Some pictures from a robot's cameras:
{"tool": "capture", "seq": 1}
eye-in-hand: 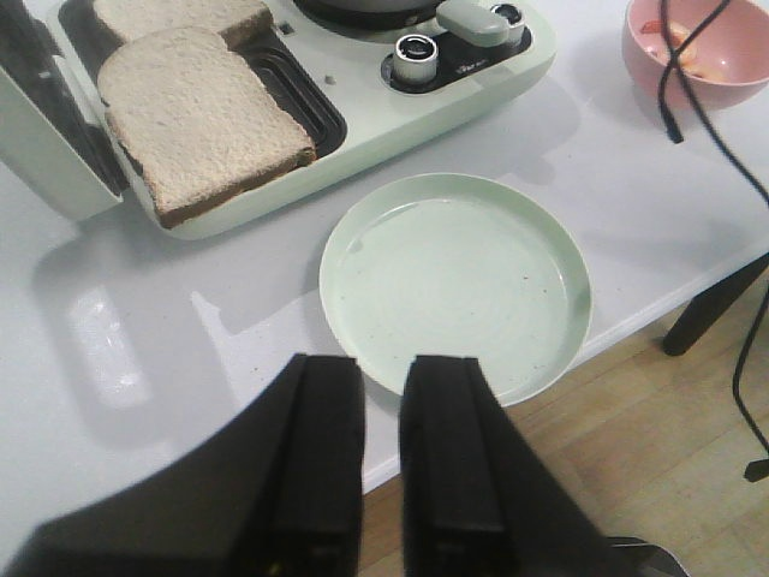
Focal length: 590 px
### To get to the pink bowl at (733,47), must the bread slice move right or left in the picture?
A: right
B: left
A

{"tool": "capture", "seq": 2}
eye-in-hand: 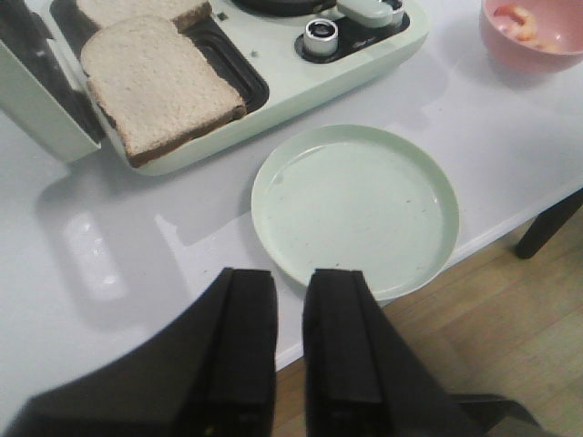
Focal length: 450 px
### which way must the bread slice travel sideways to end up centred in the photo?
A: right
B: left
A

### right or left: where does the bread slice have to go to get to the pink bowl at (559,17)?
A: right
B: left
A

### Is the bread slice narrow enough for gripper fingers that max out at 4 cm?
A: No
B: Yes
A

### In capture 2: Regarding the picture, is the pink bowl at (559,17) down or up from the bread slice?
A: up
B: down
A

